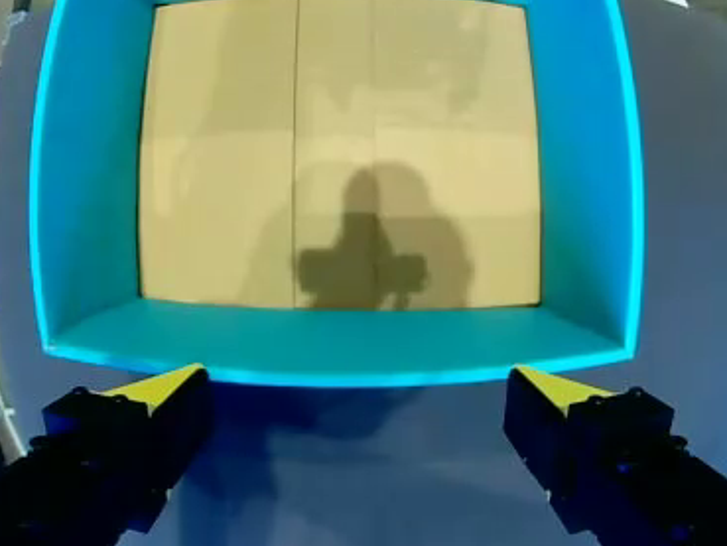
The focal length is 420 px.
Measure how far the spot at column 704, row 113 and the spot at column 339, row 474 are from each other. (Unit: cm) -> I'd say 55.2 cm.
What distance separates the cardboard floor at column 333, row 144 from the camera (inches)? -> Roughly 12.9 in.
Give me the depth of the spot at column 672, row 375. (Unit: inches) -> It's about 14.6 in away.
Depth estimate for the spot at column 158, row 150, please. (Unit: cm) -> 32.5 cm or so.
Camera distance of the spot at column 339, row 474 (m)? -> 0.375 m.
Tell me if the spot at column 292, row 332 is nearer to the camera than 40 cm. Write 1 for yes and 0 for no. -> 1
